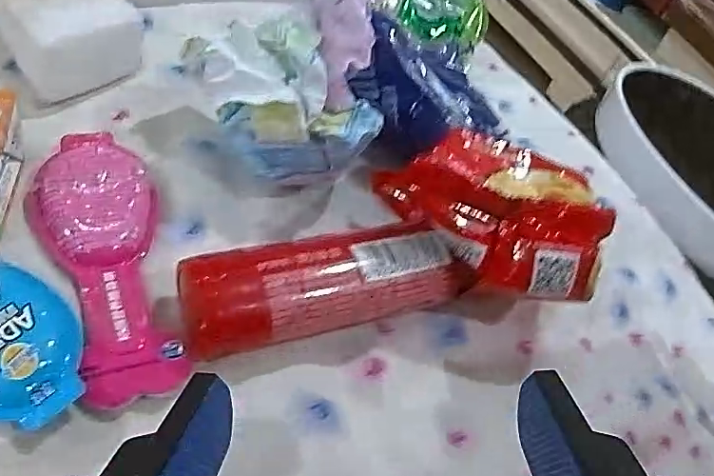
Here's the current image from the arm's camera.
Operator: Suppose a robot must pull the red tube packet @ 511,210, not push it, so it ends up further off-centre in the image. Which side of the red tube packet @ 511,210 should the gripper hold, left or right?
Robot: Right
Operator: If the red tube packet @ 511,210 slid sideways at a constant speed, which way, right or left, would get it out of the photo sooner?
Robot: Right
